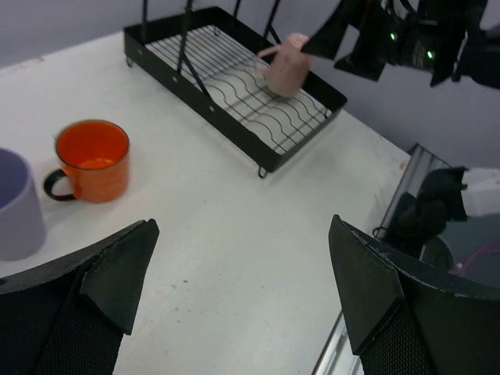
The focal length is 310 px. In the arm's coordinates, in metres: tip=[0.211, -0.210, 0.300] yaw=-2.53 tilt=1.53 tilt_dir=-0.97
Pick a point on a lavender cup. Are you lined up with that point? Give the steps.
Lavender cup: at (23, 232)
Spot straight below the gripper: (182, 356)
Gap right in the image ≈ -0.190 m
Gap up in the image ≈ 0.097 m
Image right, in the arm's axes = (cos(yaw), sin(yaw)) = (cos(-2.53), sin(-2.53)) = (-0.819, -0.574)
Image up, in the arm's axes = (-sin(yaw), cos(yaw)) = (0.574, -0.819)
Move = gap right × image right + gap up × image up = -0.190 × (-0.819, -0.574) + 0.097 × (0.574, -0.819) = (0.211, 0.030) m
Target = tip + move = (0.211, -0.210) + (0.211, 0.030) = (0.422, -0.180) m
Distance to move = √(0.211² + 0.030²) = 0.213 m
Lined up (within 0.02 m)? 0.213 ≥ 0.02, so no
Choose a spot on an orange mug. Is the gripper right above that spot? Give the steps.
Orange mug: at (91, 146)
Spot straight below the gripper: (182, 356)
Gap right in the image ≈ -0.172 m
Gap up in the image ≈ 0.253 m
Image right, in the arm's axes = (cos(yaw), sin(yaw)) = (cos(-2.53), sin(-2.53)) = (-0.819, -0.574)
Image up, in the arm's axes = (-sin(yaw), cos(yaw)) = (0.574, -0.819)
Move = gap right × image right + gap up × image up = -0.172 × (-0.819, -0.574) + 0.253 × (0.574, -0.819) = (0.286, -0.108) m
Target = tip + move = (0.211, -0.210) + (0.286, -0.108) = (0.497, -0.318) m
Distance to move = √(0.286² + (-0.108)²) = 0.306 m
Lined up (within 0.02 m)? 0.306 ≥ 0.02, so no
